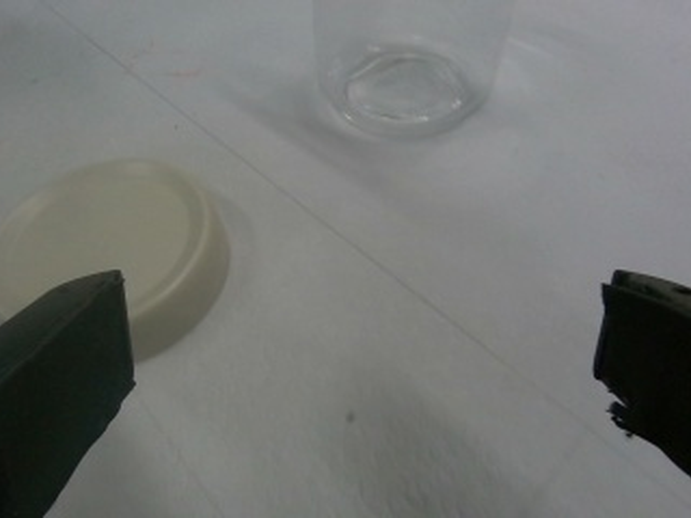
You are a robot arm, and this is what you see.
please estimate depth for the lid @ (109, 249)
Measure in millimeters. Leave out the unit.
=> 161
Measure the straight-line distance from the lid @ (109, 249) to point (508, 219). Measure in millimeters. Leave out the unit.
=> 152
So how far away from us is point (527, 264) in this picture, in millimeters? Leave out the unit.
=> 177
The jar @ (407, 74) closer than 120 mm to the lens? Write 1 for yes and 0 for no.
=> 0
What depth would a depth sensor at the camera report for point (508, 219), in millimeters? Leave out the unit.
=> 190
Depth to point (428, 139), please. Measure in millimeters. Leave out the unit.
=> 218
Range to point (419, 393), in millimeters? Leave out the unit.
=> 149
i need the depth for point (147, 324)
Measure in millimeters. Leave out the unit.
=> 149
